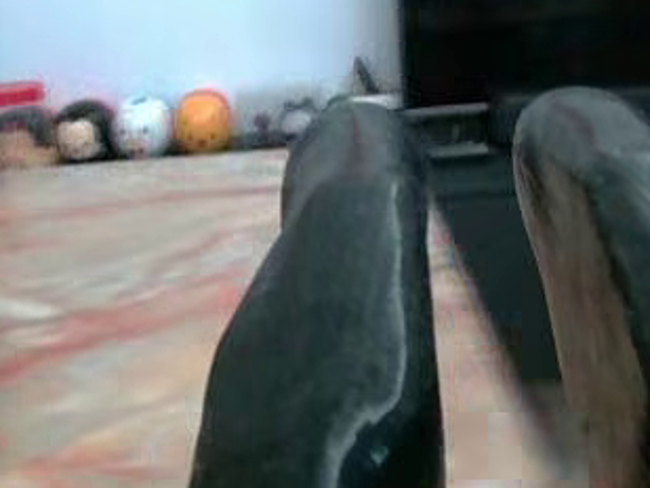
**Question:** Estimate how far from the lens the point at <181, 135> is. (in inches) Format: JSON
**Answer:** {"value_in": 58.9}

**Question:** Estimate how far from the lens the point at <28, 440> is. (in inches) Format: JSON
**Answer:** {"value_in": 16.4}

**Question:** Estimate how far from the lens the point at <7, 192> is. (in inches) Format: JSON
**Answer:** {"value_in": 34.0}

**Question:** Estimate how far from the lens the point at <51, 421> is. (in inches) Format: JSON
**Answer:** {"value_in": 17.0}

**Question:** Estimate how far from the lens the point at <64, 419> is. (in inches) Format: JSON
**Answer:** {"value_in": 17.0}

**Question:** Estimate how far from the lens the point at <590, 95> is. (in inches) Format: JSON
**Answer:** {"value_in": 3.7}

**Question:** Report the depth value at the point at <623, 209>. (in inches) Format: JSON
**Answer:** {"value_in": 2.6}

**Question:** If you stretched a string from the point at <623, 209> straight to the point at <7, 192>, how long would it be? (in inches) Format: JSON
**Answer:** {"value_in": 34.2}

